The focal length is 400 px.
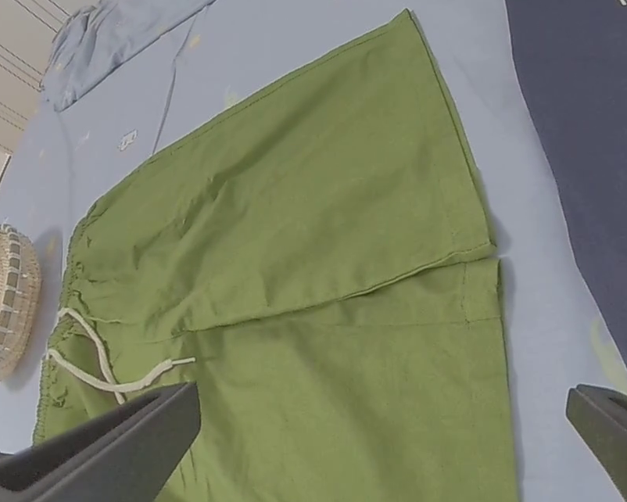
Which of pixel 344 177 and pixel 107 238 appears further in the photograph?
pixel 107 238

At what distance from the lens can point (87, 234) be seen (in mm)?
506

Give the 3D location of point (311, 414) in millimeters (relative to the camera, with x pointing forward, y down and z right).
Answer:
(257, 105, -3)

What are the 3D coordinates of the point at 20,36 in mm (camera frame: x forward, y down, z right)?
(1337, -808, -1221)

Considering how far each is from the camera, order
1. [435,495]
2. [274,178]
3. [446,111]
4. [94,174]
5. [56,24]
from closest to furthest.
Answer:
[435,495] → [446,111] → [274,178] → [94,174] → [56,24]

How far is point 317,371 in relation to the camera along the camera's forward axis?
26.4 centimetres

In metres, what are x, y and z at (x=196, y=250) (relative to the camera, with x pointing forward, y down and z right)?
(0.360, 0.001, -0.103)

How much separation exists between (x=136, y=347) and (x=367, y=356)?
0.232m

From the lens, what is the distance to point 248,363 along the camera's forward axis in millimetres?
296

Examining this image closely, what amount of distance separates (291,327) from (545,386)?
6.50 inches

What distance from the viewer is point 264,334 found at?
29.5 centimetres

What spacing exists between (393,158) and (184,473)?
0.290 metres

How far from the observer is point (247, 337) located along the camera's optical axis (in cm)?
30.3

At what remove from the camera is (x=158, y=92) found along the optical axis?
0.604 meters

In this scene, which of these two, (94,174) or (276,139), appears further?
(94,174)

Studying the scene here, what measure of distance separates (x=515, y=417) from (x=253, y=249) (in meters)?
0.220

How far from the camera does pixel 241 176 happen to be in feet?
1.226

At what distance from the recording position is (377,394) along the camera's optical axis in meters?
0.237

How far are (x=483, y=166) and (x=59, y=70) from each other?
3.876 feet

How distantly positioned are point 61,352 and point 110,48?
696 mm

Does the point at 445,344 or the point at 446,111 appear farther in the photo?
the point at 446,111

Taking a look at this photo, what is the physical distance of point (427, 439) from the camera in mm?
211

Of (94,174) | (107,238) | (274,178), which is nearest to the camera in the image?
(274,178)
